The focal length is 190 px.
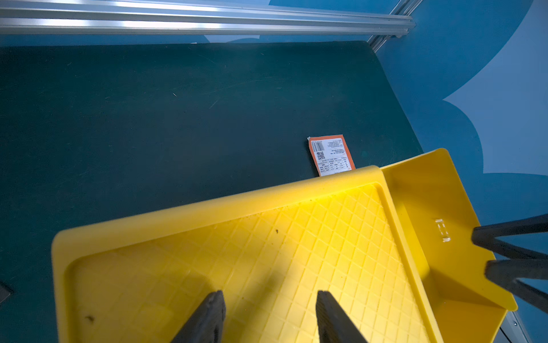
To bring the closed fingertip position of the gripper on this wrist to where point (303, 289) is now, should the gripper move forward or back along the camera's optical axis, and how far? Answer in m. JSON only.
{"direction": "forward", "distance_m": 0.020}

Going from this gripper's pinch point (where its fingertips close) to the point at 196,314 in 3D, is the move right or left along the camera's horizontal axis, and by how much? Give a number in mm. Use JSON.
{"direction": "left", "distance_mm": 29}

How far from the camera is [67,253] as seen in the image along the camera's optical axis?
0.077 m

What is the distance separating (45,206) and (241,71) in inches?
14.19

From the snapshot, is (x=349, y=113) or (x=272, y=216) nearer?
(x=272, y=216)

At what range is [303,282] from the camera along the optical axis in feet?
0.383

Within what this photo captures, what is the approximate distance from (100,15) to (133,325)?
0.364m

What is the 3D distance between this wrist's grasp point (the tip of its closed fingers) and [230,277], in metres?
0.022

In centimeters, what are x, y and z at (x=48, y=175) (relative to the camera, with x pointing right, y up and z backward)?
(-29.3, 0.8, -25.3)

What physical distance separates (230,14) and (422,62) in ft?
1.656

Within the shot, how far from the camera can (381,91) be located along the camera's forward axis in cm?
53.7

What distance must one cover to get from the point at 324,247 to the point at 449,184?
0.221 m

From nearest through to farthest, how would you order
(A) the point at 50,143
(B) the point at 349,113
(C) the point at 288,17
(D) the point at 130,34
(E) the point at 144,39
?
1. (A) the point at 50,143
2. (D) the point at 130,34
3. (E) the point at 144,39
4. (C) the point at 288,17
5. (B) the point at 349,113

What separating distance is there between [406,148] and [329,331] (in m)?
0.578

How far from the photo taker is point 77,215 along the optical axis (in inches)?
9.98

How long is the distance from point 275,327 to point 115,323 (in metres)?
0.075

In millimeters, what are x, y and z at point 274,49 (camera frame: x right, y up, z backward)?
(10, 280, -434)

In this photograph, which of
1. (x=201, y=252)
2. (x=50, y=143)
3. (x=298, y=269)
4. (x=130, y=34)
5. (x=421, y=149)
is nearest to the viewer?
(x=201, y=252)

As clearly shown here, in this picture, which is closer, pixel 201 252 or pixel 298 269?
pixel 201 252

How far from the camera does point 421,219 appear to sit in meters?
0.278

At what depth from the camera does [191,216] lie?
96mm

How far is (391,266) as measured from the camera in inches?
5.62

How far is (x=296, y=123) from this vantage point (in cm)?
40.8

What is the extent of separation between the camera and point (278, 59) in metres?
0.431

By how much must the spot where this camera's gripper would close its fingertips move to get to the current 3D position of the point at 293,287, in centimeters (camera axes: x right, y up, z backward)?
(1.4, -0.9, -1.9)

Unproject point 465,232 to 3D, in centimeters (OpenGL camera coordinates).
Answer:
(24.6, -5.9, -23.9)

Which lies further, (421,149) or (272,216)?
(421,149)
